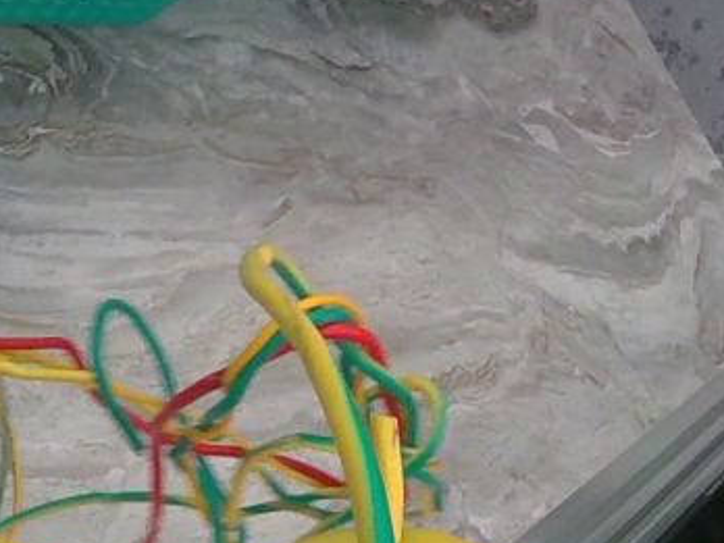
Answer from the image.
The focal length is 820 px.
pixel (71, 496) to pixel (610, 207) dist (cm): 41.6
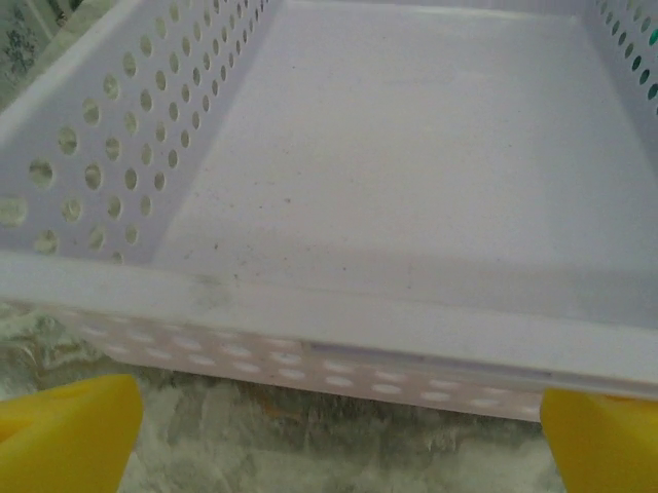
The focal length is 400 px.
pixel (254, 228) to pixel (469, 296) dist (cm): 10.8
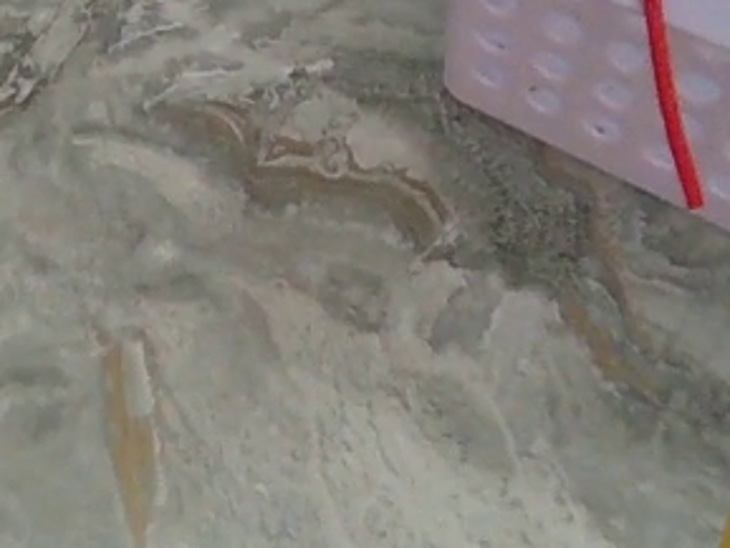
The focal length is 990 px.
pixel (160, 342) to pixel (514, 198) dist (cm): 9.6
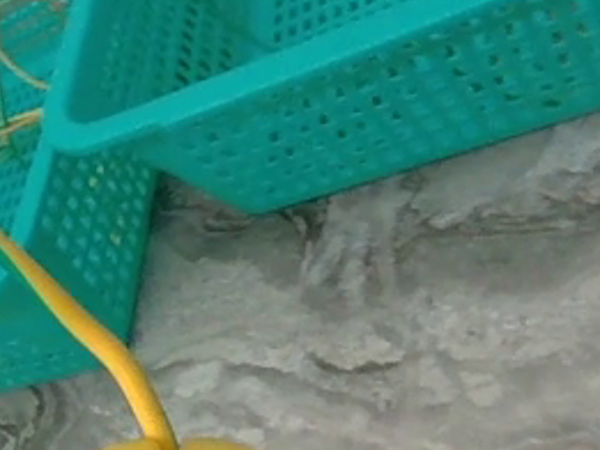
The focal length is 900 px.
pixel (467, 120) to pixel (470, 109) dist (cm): 0.9
